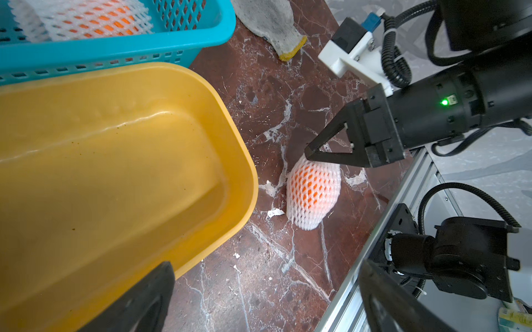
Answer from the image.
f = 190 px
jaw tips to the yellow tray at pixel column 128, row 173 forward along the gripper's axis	11.0 cm
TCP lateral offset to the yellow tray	14.4 cm to the left
